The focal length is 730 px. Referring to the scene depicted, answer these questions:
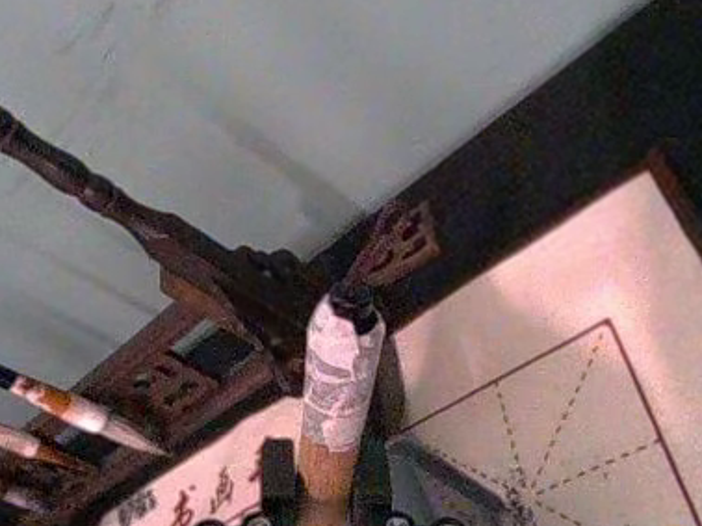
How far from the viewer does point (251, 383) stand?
1.069 ft

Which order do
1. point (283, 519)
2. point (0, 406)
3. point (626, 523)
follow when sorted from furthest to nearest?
1. point (0, 406)
2. point (626, 523)
3. point (283, 519)

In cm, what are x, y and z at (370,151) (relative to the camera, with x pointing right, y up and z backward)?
(1.0, 6.2, -40.4)

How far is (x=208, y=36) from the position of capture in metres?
0.345

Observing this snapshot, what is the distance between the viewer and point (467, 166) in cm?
38.8

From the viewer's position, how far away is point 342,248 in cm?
43.8

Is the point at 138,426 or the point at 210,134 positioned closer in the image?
the point at 138,426

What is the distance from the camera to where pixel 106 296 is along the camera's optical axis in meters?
0.468

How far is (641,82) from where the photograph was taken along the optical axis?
330mm

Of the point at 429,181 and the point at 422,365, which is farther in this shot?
the point at 429,181

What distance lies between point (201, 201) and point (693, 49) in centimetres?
25.9

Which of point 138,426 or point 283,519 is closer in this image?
point 283,519

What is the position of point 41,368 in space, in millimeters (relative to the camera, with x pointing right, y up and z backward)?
(-224, -77, -514)

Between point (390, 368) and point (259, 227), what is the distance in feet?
0.460

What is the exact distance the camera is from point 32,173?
39.2cm

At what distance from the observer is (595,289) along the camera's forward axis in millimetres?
290

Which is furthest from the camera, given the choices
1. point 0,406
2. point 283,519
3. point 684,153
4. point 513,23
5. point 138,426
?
point 0,406

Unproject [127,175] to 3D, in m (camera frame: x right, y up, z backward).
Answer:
(-0.126, 0.049, -0.399)

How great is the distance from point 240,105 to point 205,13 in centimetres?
5.4

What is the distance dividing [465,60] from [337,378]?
265 mm

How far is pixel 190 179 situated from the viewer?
0.406 m

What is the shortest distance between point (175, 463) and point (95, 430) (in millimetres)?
124

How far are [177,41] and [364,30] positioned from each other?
0.300 feet
